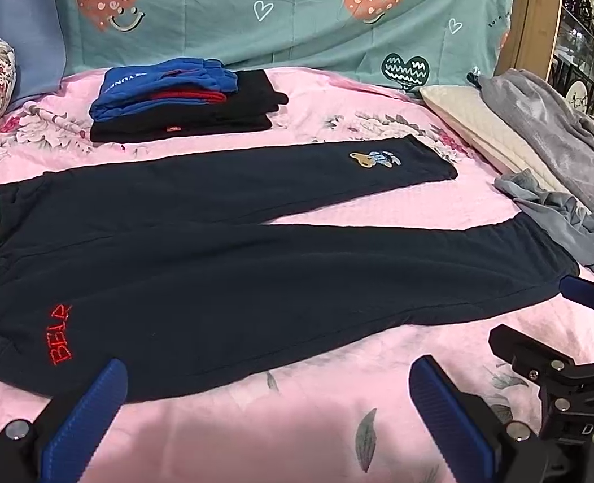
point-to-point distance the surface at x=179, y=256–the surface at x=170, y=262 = 1 cm
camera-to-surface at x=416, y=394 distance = 11 cm
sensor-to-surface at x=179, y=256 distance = 26 cm
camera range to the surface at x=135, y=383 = 17 cm
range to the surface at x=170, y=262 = 26 cm
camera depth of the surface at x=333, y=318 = 24 cm
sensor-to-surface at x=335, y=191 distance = 41 cm
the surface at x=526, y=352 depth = 13 cm
